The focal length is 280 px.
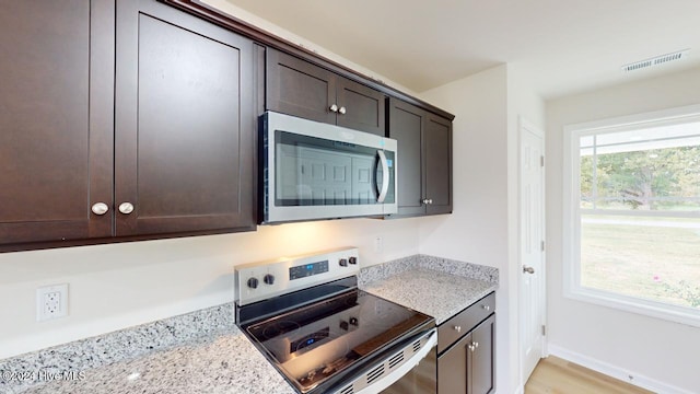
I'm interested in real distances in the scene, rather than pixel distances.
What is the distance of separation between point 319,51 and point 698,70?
2739 millimetres

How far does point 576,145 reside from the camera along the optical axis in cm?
262

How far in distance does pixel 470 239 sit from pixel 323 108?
60.0 inches

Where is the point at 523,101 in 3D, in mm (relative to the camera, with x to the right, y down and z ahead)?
(1392, -769, 2232)

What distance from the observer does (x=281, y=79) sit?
1.20 m

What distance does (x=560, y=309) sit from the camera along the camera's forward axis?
2684mm

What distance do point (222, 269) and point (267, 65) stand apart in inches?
38.0

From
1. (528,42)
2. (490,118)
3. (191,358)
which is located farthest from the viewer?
(490,118)

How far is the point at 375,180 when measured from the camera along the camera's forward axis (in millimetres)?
1515

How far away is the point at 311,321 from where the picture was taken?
1423 millimetres

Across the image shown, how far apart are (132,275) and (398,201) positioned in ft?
4.50

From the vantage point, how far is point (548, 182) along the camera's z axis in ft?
8.96

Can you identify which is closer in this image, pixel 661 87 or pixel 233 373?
pixel 233 373

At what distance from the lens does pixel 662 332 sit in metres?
2.19

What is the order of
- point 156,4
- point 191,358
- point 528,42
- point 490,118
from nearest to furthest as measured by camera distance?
point 156,4 < point 191,358 < point 528,42 < point 490,118

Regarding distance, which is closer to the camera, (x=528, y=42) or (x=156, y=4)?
(x=156, y=4)

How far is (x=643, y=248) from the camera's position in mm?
2334

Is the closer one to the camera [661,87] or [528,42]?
[528,42]

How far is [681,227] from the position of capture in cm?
216

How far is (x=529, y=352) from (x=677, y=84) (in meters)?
2.41

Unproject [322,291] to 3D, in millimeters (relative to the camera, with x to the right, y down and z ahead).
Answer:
(-166, 565, 1659)

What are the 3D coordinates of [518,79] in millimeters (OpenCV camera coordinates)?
(1309, -910, 2152)

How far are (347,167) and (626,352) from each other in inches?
114
